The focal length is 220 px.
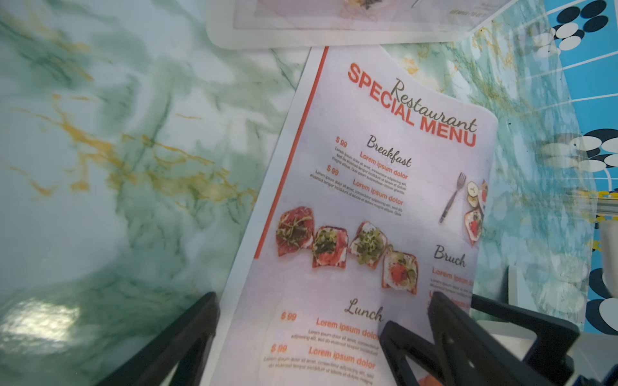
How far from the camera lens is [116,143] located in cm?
8.2

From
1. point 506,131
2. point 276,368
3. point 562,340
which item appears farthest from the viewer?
point 506,131

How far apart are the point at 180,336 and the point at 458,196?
0.20 m

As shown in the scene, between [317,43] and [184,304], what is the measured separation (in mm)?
141

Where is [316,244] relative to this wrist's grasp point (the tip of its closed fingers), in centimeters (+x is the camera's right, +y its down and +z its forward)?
(-0.1, -1.5, 3.3)

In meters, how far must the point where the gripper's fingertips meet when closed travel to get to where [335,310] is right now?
0.05

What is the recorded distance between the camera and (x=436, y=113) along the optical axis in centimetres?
18.1

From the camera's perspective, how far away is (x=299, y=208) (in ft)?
0.40

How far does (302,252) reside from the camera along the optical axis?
12.3cm

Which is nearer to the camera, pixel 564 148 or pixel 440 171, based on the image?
pixel 440 171

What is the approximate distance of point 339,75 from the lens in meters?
0.14

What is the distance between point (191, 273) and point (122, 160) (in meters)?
0.05

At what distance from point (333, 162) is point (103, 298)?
4.57 inches

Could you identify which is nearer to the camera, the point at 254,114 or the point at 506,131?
the point at 254,114

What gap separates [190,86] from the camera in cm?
9.4

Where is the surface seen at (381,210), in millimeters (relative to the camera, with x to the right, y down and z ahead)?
(44, 19, 152)

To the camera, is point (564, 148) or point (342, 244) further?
point (564, 148)

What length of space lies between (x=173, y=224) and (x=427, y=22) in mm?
193

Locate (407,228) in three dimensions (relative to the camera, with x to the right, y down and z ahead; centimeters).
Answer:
(6.6, 3.3, 16.1)

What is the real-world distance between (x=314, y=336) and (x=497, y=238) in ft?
0.85

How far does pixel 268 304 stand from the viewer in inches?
4.49

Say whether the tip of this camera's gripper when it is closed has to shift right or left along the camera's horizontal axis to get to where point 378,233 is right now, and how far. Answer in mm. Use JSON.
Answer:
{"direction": "right", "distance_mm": 41}

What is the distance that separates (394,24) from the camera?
0.14 meters

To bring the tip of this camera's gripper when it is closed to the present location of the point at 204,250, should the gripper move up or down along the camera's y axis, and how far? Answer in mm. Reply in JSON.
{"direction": "up", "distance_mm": 21}

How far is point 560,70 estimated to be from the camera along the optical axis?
40.9cm

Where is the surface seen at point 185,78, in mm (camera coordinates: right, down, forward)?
(-58, -42, 93)

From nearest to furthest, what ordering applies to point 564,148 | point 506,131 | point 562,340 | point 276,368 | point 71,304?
point 71,304 → point 276,368 → point 562,340 → point 506,131 → point 564,148
